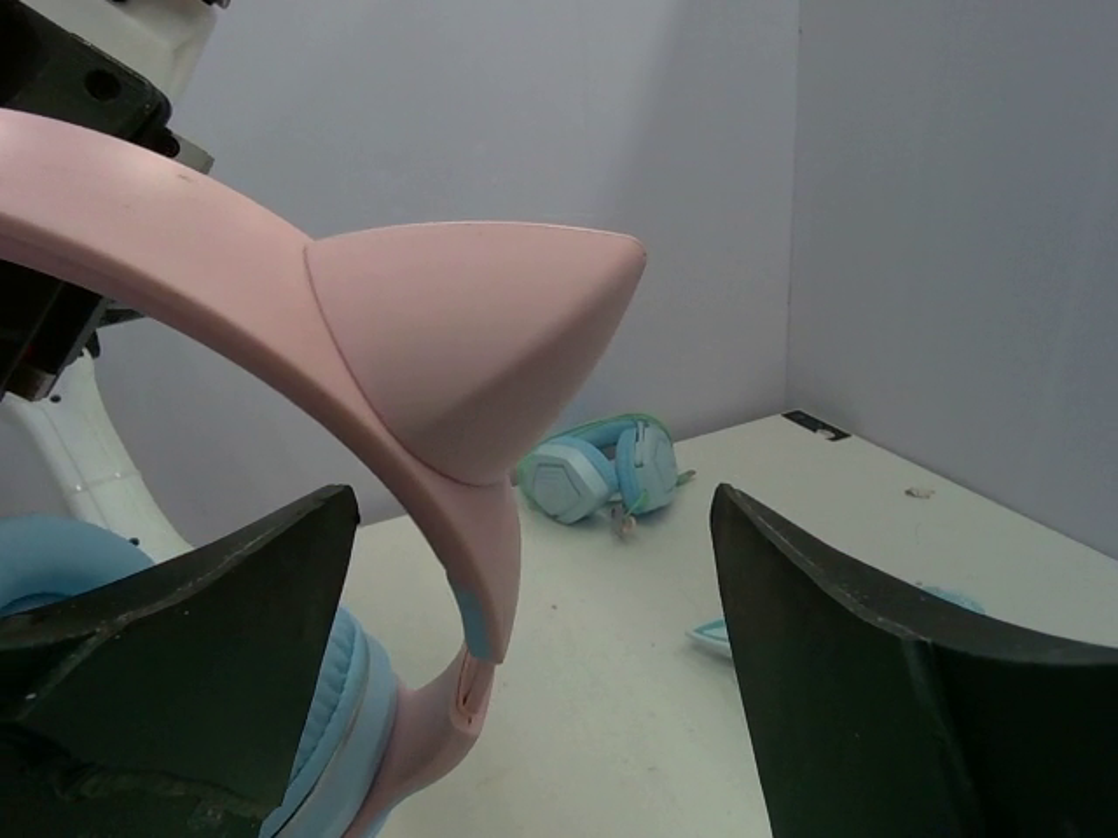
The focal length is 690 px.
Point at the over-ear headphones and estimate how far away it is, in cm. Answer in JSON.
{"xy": [587, 463], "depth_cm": 72.4}
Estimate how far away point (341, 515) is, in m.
0.143
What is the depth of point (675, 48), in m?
0.794
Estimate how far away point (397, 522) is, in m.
0.823
